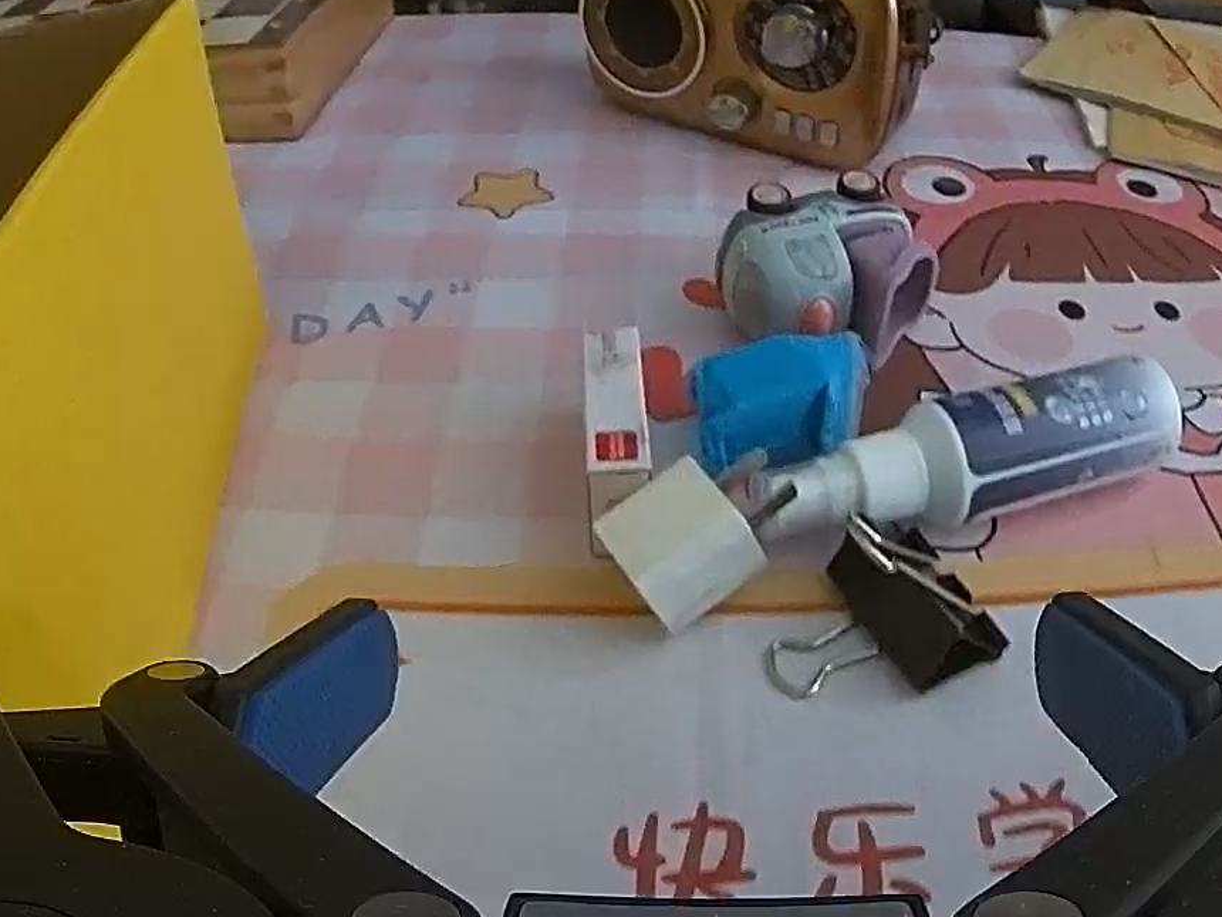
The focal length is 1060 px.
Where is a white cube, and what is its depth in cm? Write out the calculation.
Location: (687, 553)
Opposite edges: (639, 489), (725, 598)
Apparent span = sqrt((725 - 639)^2 + (598 - 489)^2) = 139 px
Physical span ≈ 3.2 cm
Depth = focal length * physical span / apparent span = 1060 * 3.2 / 139 = 24.4 cm
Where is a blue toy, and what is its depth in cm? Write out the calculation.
Location: (775, 395)
Opposite edges: (695, 419), (869, 383)
Apparent span = sqrt((869 - 695)^2 + (419 - 383)^2) = 178 px
Physical span ≈ 4.9 cm
Depth = focal length * physical span / apparent span = 1060 * 4.9 / 178 = 29.2 cm
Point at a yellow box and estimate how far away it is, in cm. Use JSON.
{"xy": [51, 366], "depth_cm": 17.4}
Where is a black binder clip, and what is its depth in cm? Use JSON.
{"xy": [917, 607], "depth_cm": 23.3}
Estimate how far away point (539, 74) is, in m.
0.473
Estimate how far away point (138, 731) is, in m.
0.080
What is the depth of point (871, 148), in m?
0.397
